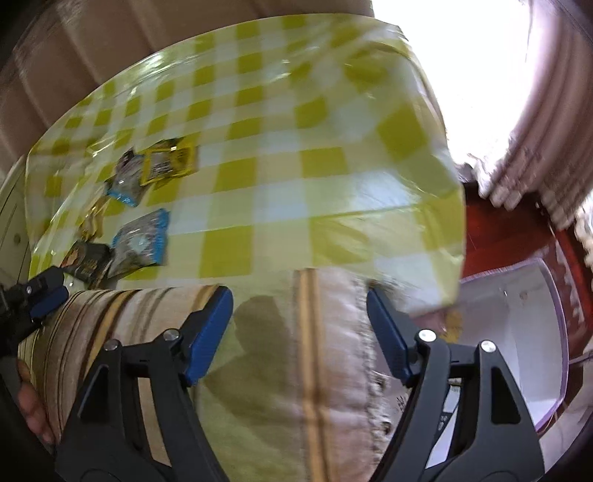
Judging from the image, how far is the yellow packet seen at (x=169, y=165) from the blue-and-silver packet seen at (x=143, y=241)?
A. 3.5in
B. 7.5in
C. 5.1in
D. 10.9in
C
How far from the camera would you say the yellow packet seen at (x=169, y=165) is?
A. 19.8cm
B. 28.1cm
B
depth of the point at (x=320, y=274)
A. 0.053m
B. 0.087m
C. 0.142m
C
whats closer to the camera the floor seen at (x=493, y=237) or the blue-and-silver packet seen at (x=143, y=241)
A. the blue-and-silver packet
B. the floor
A
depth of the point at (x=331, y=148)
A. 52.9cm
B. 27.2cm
B
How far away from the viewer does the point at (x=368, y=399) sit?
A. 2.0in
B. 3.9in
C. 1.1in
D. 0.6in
B
